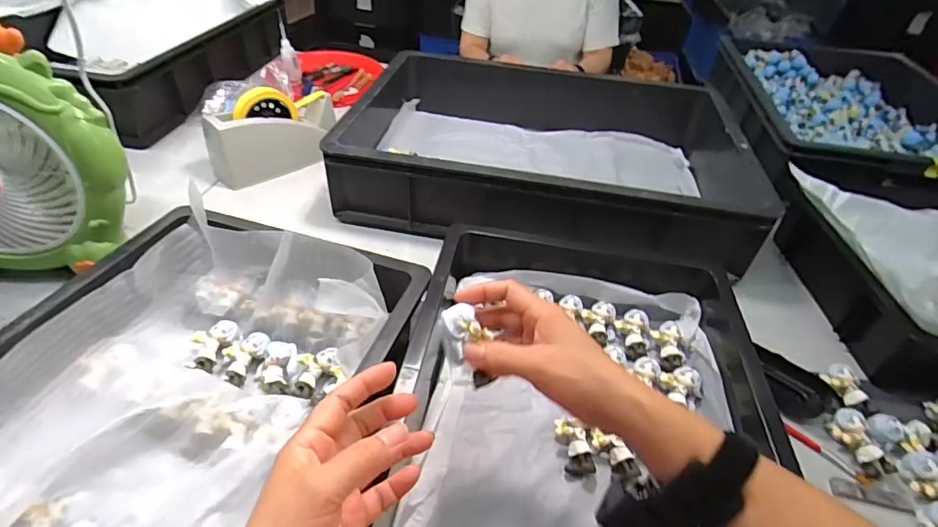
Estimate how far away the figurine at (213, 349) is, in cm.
48.1
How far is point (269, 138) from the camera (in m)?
0.706
